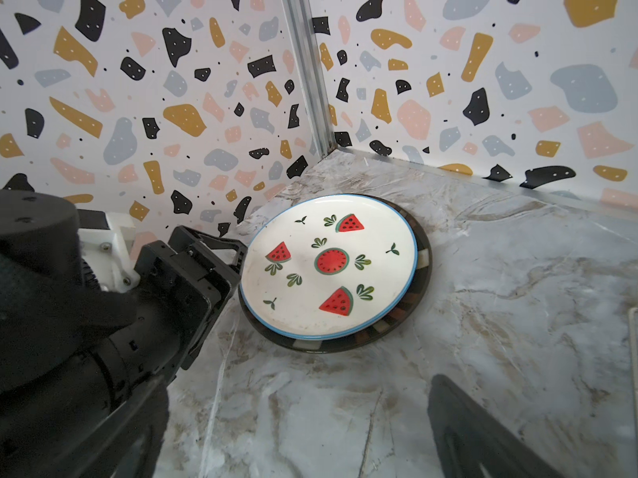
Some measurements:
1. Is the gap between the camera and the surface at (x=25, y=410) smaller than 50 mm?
No.
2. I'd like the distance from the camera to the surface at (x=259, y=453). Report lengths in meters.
0.216 m.
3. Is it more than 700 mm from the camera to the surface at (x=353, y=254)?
No.
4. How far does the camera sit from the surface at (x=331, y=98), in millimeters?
537 mm.
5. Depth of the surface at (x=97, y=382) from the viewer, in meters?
0.131 m.
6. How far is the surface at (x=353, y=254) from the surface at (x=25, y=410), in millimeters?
273 mm.
